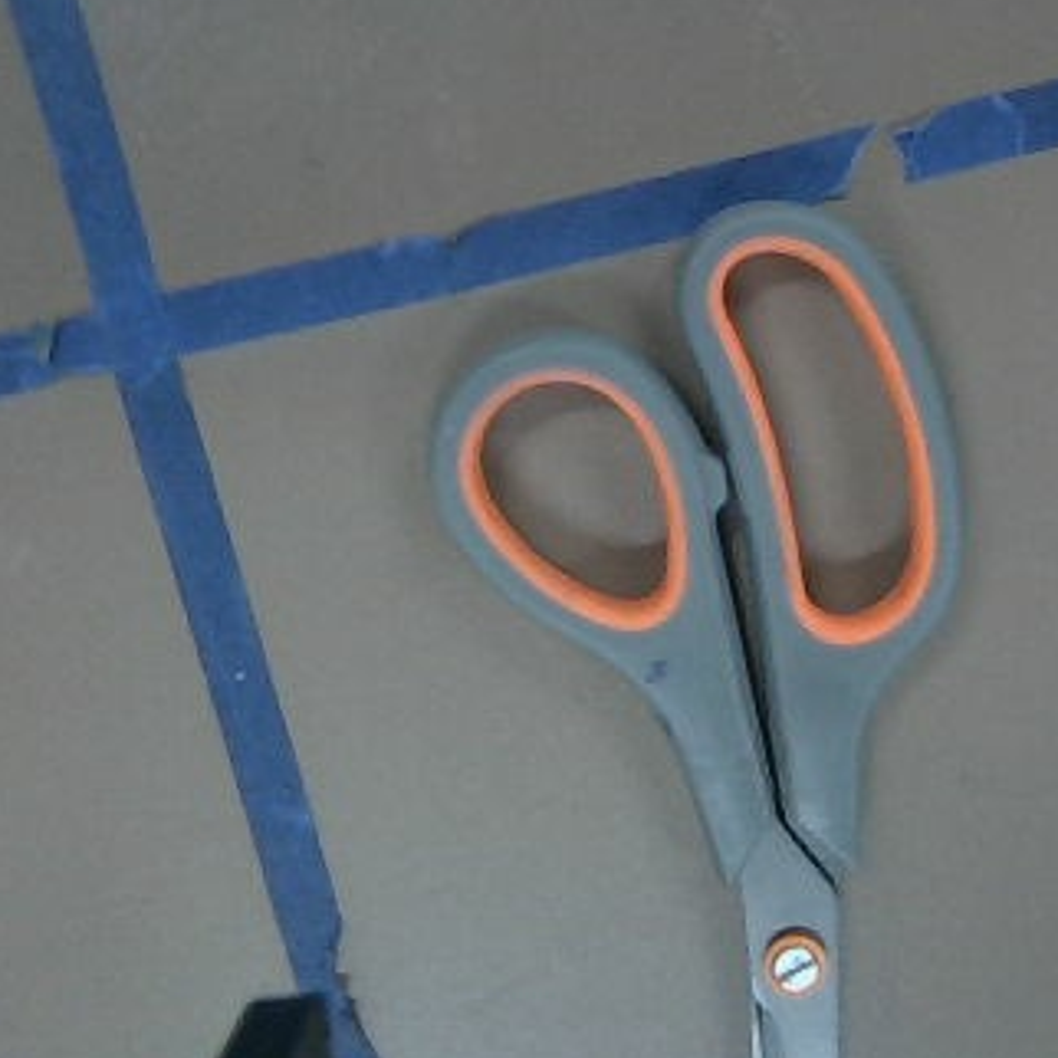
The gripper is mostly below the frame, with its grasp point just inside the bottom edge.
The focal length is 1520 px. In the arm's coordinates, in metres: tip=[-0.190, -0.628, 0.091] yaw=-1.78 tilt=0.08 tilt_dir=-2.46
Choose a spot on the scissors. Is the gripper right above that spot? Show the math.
Scissors: pixel (773, 760)
Where the gripper would land: (718, 762)
Gap right in the image ≈ 0.009 m
Gap up in the image ≈ -0.001 m
Image right, in the arm's axes = (cos(yaw), sin(yaw)) = (cos(-1.78), sin(-1.78)) = (-0.208, -0.978)
Image up, in the arm's axes = (-sin(yaw), cos(yaw)) = (0.978, -0.208)
Move = gap right × image right + gap up × image up = 0.009 × (-0.208, -0.978) + (-0.001) × (0.978, -0.208) = (-0.003, -0.009) m
New position = tip + move = (-0.190, -0.628) + (-0.003, -0.009) = (-0.193, -0.637) m
Distance to move = √((-0.003)² + (-0.009)²) = 0.009 m
Lined up (within 0.02 m)? 0.009 < 0.02, so yes
